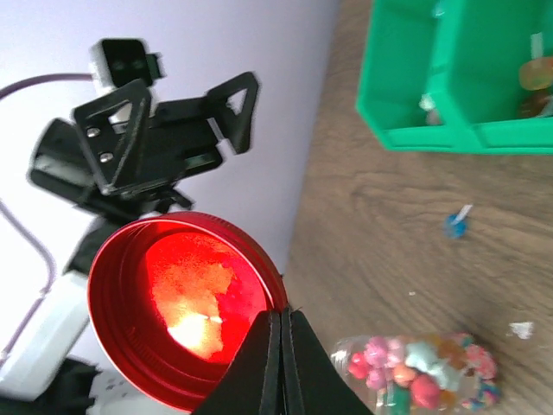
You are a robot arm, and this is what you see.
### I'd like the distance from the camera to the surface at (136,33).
23.6 in

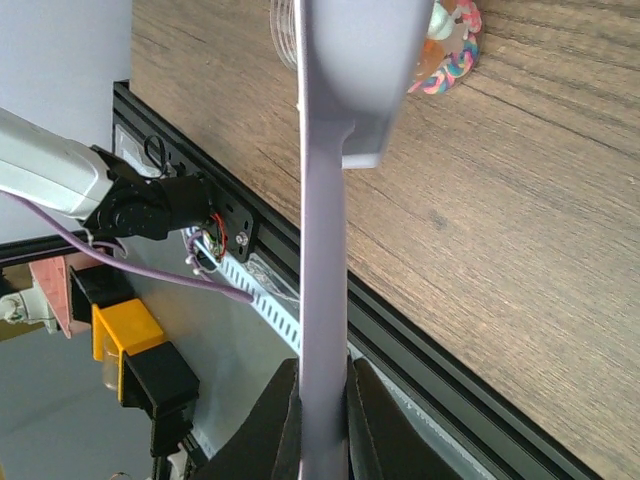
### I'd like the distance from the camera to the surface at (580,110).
8.5 in

